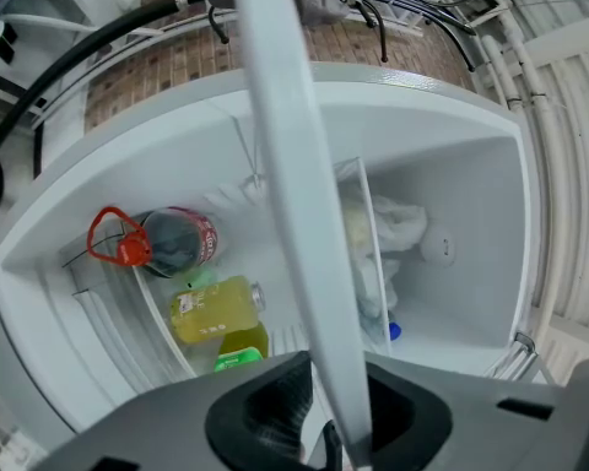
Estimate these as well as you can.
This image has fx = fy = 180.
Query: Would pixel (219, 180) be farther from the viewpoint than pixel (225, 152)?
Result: yes
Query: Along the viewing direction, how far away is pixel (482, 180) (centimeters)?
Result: 23.6 centimeters
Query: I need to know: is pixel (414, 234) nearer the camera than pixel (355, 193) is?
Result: yes
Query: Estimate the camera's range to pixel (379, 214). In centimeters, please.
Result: 41.4 centimeters
